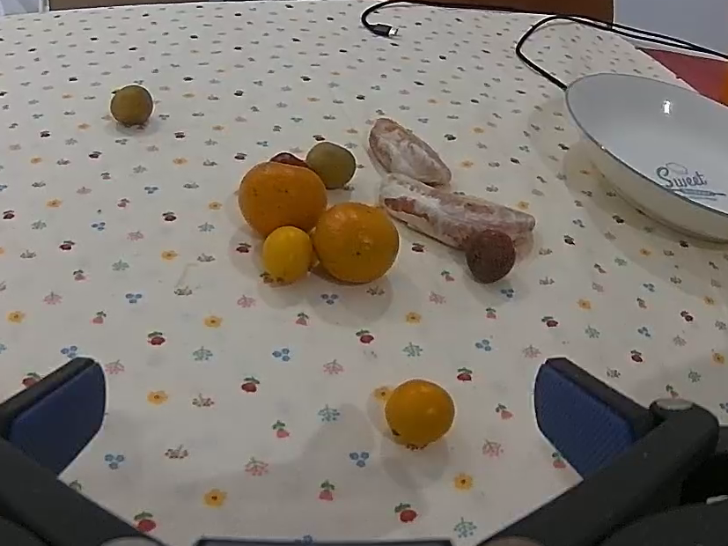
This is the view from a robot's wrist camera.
[request] How wide must the gripper open to fit around the small orange?
Options: 47 mm | 25 mm
[reply] 25 mm
[request] closest to cam between the desk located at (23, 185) and the small orange?
Options: the desk | the small orange
[reply] the small orange
